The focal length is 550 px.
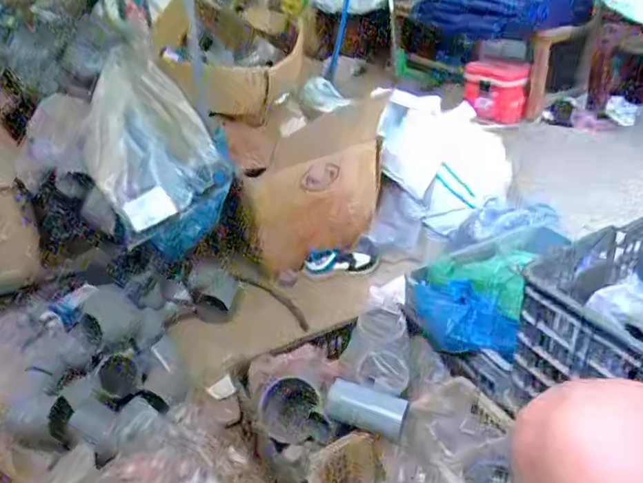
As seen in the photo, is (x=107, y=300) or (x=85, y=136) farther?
(x=107, y=300)

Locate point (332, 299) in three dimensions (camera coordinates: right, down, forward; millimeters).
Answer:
(35, 178, 1690)

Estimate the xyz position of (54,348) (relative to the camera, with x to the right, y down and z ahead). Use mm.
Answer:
(-710, 284, 1459)

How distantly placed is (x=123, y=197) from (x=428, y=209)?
89.7 cm

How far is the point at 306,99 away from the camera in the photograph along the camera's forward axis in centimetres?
222.5

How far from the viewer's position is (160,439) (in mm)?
1105

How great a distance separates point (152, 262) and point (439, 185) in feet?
2.841

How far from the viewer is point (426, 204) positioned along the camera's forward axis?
1.681 m

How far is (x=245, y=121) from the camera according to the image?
212.3cm

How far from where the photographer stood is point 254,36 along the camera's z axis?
1.790 metres

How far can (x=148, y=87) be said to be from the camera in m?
1.366

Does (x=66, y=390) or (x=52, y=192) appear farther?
(x=52, y=192)

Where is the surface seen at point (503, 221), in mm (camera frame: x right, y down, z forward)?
(488, -55, 1472)

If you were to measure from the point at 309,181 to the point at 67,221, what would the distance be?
671mm

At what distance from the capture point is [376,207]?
1643 millimetres

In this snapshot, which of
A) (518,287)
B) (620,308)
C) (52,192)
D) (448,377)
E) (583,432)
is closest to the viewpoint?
(583,432)

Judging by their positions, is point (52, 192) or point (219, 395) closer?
point (219, 395)

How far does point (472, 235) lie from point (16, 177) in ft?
4.082

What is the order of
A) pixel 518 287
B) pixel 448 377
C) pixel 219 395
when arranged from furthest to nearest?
pixel 219 395 > pixel 518 287 > pixel 448 377

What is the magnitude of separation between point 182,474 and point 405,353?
1.649 ft

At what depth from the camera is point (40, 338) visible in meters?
1.441

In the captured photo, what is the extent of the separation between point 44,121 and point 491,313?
1246 mm

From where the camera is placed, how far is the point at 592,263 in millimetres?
888
